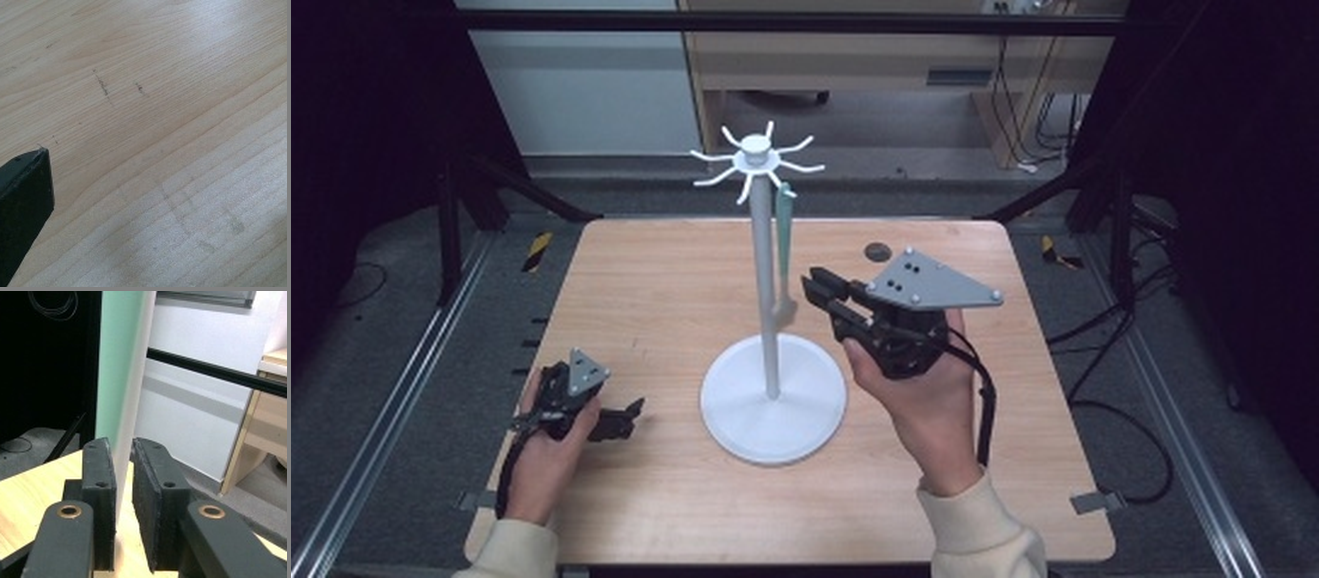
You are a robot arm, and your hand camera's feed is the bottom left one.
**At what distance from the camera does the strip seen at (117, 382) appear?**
9.0 centimeters

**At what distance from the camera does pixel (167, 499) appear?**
7.8 centimeters

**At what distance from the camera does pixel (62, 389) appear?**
179.1 centimeters

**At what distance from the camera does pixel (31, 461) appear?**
164.4 centimeters

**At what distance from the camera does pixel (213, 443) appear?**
162.7 centimeters

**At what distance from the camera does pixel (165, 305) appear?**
160.7 centimeters

